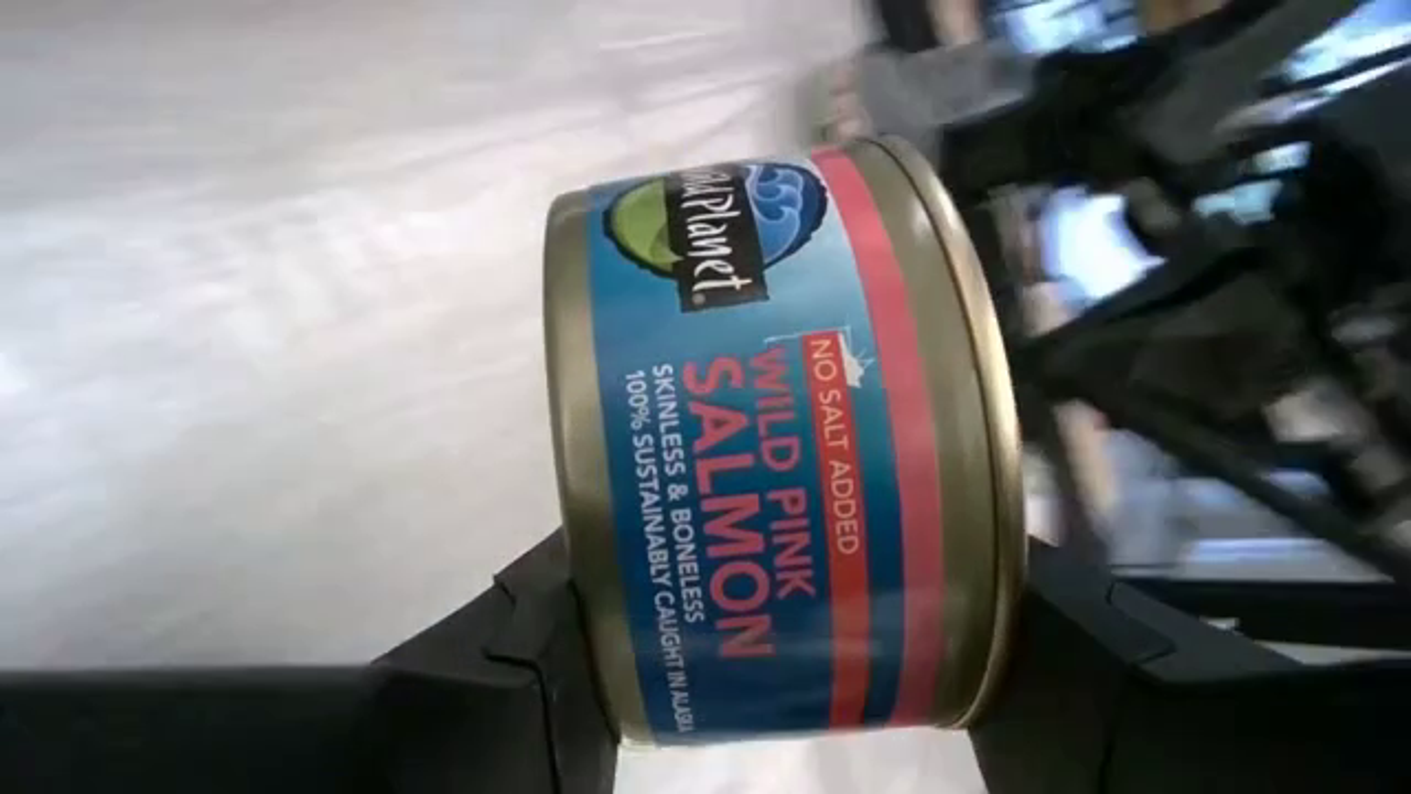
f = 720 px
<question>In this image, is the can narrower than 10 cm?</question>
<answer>yep</answer>
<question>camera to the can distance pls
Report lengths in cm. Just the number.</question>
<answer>7.0</answer>
